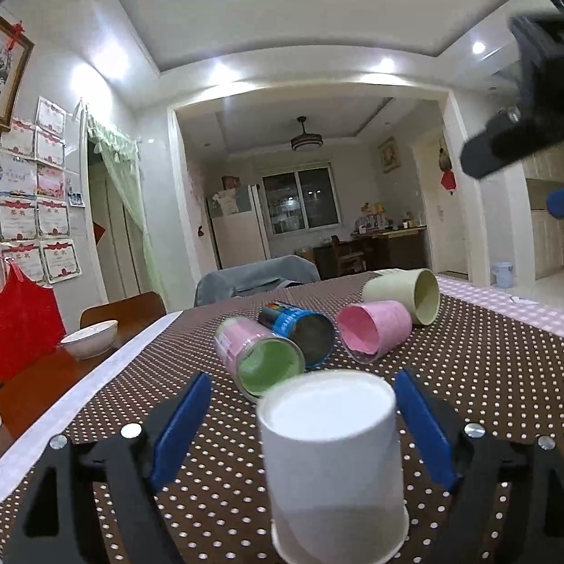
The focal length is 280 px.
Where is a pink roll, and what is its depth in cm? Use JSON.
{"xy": [370, 328], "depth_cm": 29.6}
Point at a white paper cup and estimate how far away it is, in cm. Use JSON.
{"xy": [332, 457], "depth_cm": 7.6}
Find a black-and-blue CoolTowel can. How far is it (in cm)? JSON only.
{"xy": [309, 330], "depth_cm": 32.2}
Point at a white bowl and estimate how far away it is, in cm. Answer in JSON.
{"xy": [87, 343], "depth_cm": 49.1}
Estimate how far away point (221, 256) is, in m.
3.87
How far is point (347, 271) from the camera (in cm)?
476.3
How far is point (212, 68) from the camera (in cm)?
176.1
